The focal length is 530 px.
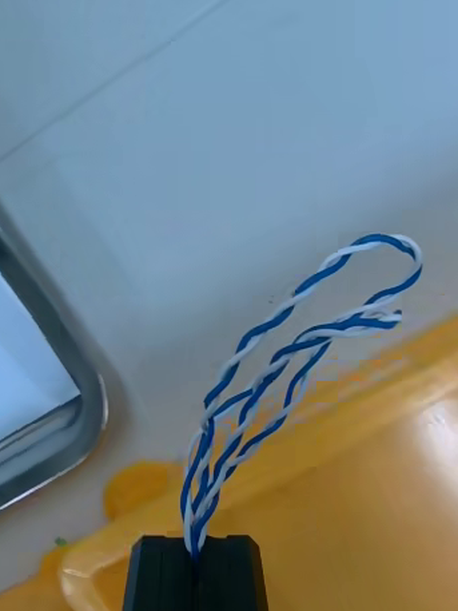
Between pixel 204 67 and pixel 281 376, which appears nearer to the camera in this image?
pixel 204 67

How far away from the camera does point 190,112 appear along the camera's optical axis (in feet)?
0.813

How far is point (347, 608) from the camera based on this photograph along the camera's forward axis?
0.315 metres

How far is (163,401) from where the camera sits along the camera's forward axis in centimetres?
28.3

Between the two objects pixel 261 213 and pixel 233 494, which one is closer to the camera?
pixel 233 494

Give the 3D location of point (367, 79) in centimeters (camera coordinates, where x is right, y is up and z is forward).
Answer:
(6.4, 10.5, 24.6)

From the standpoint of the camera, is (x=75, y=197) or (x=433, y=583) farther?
(x=433, y=583)

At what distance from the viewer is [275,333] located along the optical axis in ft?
0.904

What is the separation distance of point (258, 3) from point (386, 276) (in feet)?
0.469

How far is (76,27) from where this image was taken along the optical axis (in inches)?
9.35

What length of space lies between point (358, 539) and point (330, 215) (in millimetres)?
183

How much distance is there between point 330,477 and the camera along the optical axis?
0.294 m

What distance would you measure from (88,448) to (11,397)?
5.9cm

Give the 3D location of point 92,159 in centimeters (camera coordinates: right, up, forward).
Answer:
(-6.7, 7.1, 25.2)

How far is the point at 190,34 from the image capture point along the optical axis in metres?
0.239

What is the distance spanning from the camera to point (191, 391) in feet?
0.927

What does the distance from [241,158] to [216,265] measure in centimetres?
5.3
